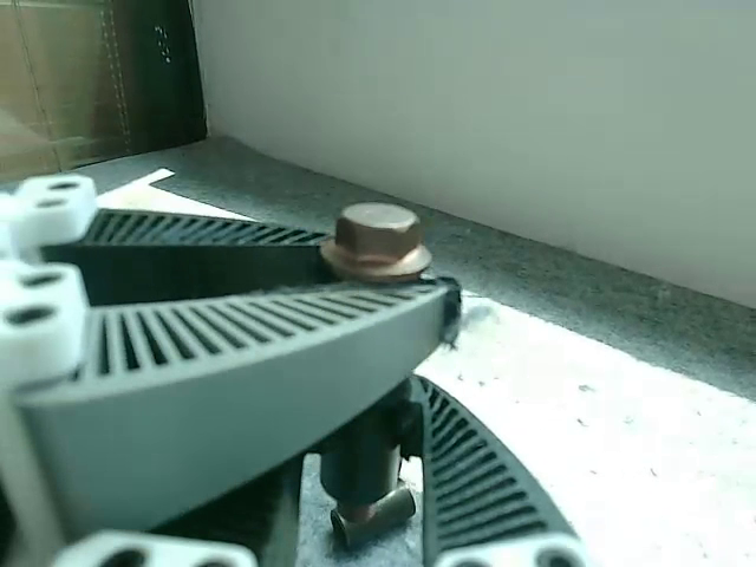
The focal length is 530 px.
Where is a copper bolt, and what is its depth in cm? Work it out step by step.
Location: (376, 247)
Edge pixels: (325, 242), (421, 242)
Size in the image = 421 - 325 = 96 px
Actual size ≈ 2.0 cm
Depth = focal length × actual size / size in the image = 530 × 2.0 / 96 = 11.0 cm
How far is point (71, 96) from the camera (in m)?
0.632
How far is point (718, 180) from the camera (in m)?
0.395
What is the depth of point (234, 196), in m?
0.570
